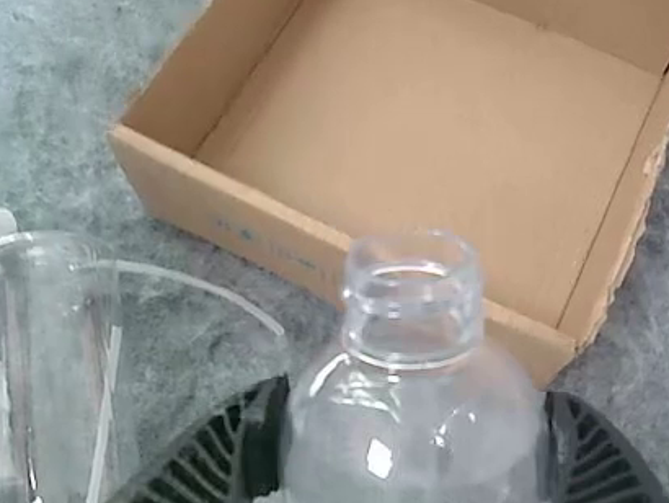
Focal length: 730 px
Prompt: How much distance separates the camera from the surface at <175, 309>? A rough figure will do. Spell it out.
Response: twenty-seven centimetres

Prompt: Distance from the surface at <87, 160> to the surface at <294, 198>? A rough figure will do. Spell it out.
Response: eight centimetres

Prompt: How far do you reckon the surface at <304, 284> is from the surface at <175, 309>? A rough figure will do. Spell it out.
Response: five centimetres

